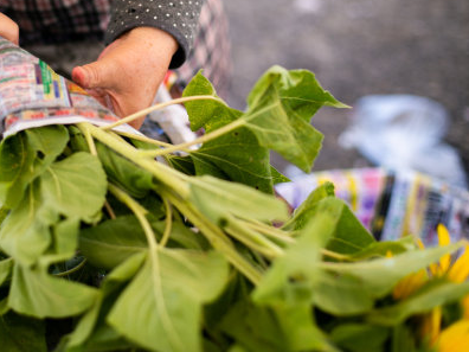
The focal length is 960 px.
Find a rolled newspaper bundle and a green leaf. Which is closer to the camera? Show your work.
Rolled newspaper bundle: pixel (30, 91), depth ≈ 79.0 cm
Green leaf: pixel (390, 268), depth ≈ 64.4 cm
Compare the depths: 64.4 < 79.0
Answer: green leaf
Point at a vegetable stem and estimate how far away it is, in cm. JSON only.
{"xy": [156, 108], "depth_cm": 75.1}
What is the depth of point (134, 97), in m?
0.861
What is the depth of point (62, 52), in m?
1.076
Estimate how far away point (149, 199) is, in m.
0.756
